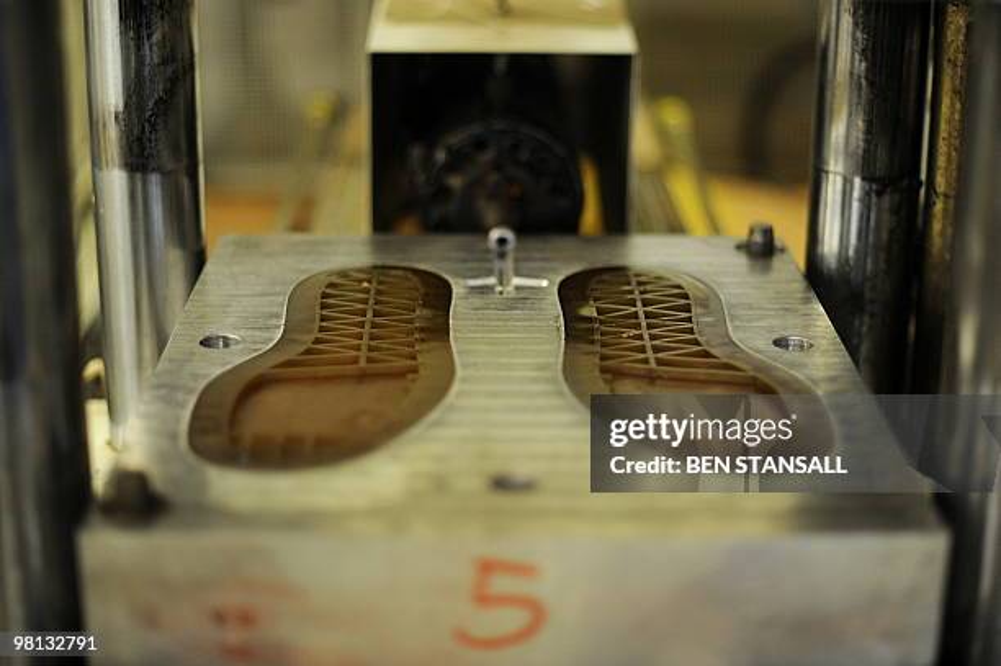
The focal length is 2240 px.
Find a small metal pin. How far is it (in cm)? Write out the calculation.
Location: (502, 257)
Endpoints: (501, 226), (506, 293)
Apparent span = √((506 − 501)² + (293 − 226)²) = 67 px
Real span ≈ 4.0 cm
Distance from the camera = focal length × real span / apparent span = 2240 × 4.0 / 67 = 133.7 cm
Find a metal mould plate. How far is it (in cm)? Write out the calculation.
Location: (489, 373)
Endpoints: (130, 432), (823, 321)
Apparent span = √((823 − 130)² + (432 − 321)²) = 702 px
Real span ≈ 37.7 cm
Distance from the camera = focal length × real span / apparent span = 2240 × 37.7 / 702 = 120.3 cm
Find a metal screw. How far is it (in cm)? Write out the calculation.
Location: (130, 498)
Endpoints: (105, 491), (164, 508)
Apparent span = √((164 − 105)² + (508 − 491)²) = 61 px
Real span ≈ 2.9 cm
Distance from the camera = focal length × real span / apparent span = 2240 × 2.9 / 61 = 106.5 cm
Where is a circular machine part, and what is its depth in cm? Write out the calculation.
Location: (501, 180)
Endpoints: (417, 179), (581, 184)
Apparent span = √((581 − 417)² + (184 − 179)²) = 164 px
Real span ≈ 11.4 cm
Distance from the camera = focal length × real span / apparent span = 2240 × 11.4 / 164 = 155.7 cm
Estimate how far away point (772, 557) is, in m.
1.043
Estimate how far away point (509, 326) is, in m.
1.277
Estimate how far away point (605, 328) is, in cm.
130.0
